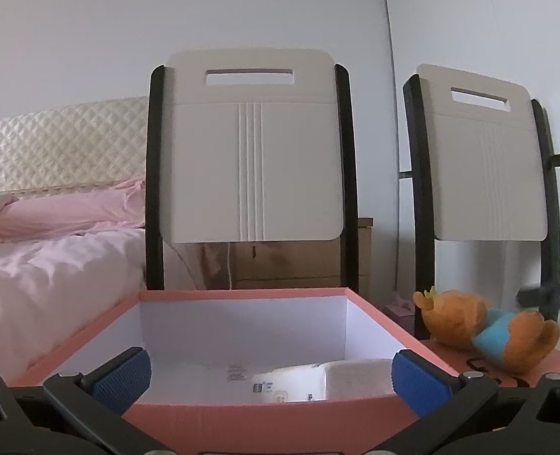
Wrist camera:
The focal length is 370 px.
(1) From the camera's point of view, is the spot at (304, 93) or the spot at (23, 93) farther away? Return JSON.
Solution: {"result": "spot at (23, 93)"}
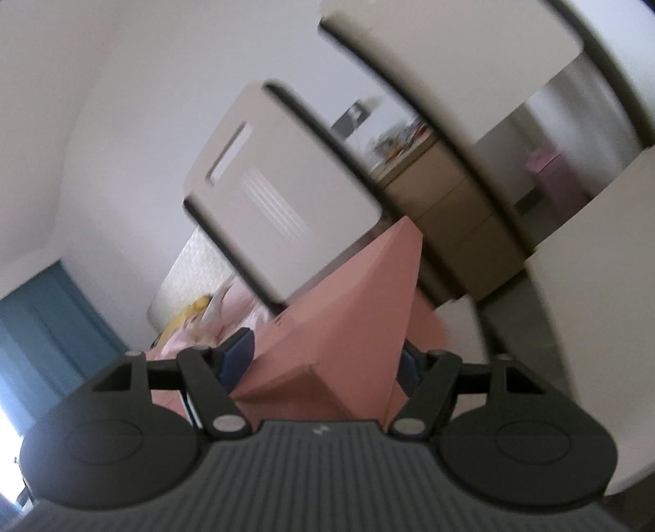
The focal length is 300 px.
(2) From the camera's point of view, is the spot at (472, 39) or the spot at (259, 163) farther away? Return JSON.
Solution: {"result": "spot at (259, 163)"}
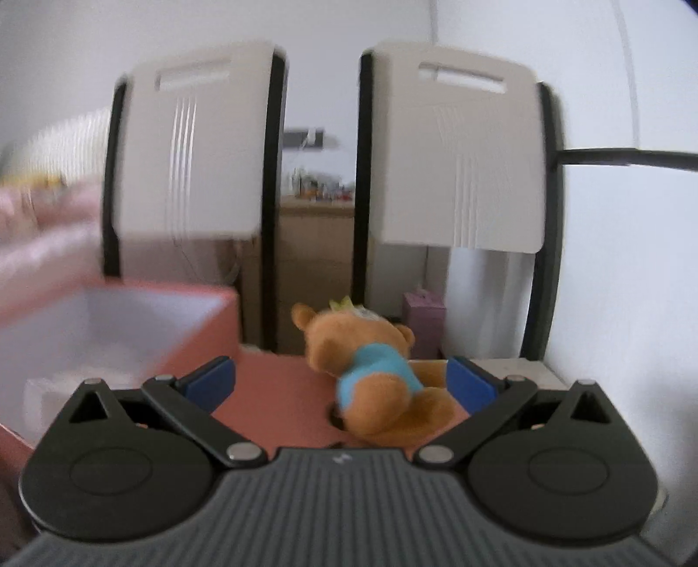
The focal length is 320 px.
(3) From the camera's point of view, is the flat pink lid at (284, 408) or the soft toy bear at (376, 378) farther away? Return JSON.
Solution: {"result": "flat pink lid"}
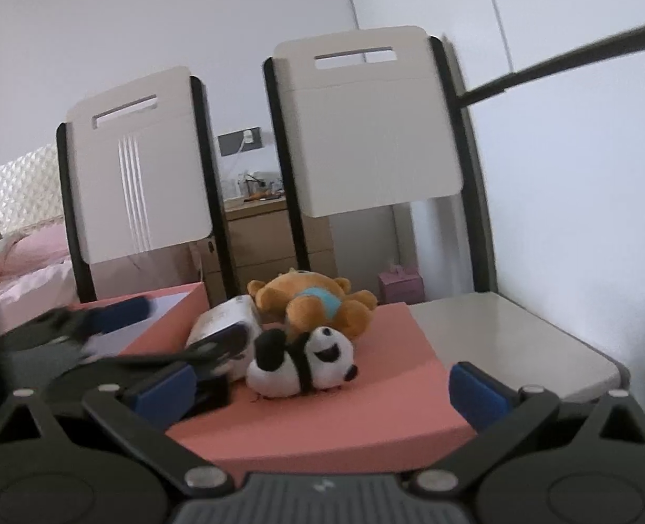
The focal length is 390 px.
(4) From the camera's point of view, is the open pink box at (164, 320) or the pink lid at (359, 407) farther away? Return JSON.
Solution: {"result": "open pink box"}
